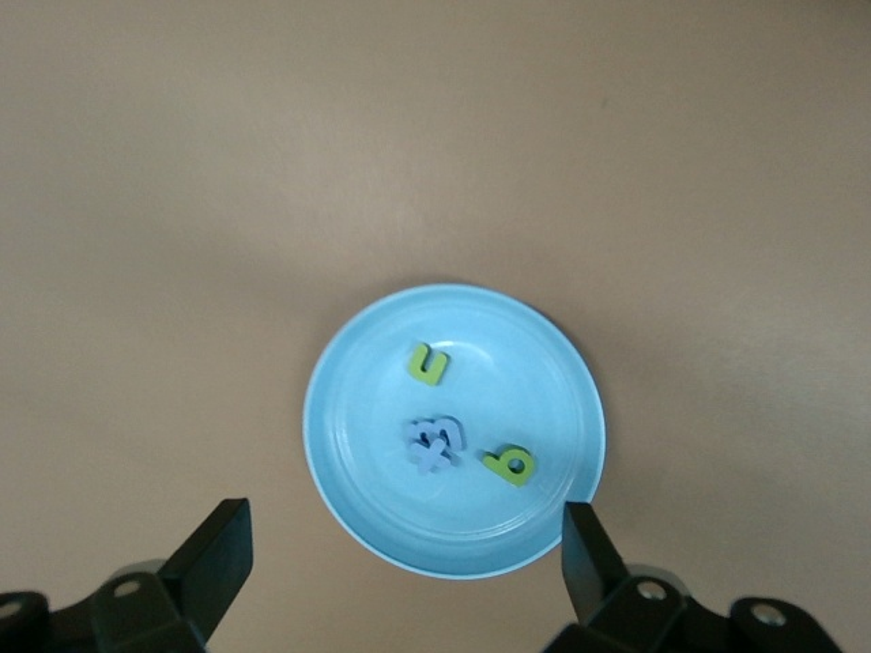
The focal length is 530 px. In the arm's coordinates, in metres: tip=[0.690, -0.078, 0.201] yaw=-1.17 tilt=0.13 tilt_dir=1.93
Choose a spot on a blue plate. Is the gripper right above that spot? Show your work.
Blue plate: pixel (519, 388)
Spot straight below the gripper: (463, 399)
Gap right in the image ≈ 0.038 m
Gap up in the image ≈ 0.009 m
Image right, in the arm's axes = (cos(yaw), sin(yaw)) = (cos(-1.17), sin(-1.17)) = (0.390, -0.921)
Image up, in the arm's axes = (-sin(yaw), cos(yaw)) = (0.921, 0.390)
Move = gap right × image right + gap up × image up = 0.038 × (0.390, -0.921) + 0.009 × (0.921, 0.390) = (0.023, -0.031) m
New position = tip + move = (0.690, -0.078) + (0.023, -0.031) = (0.713, -0.109) m
Distance to move = √(0.023² + (-0.031)²) = 0.039 m
Lined up (within 0.02 m)? 0.039 ≥ 0.02, so no
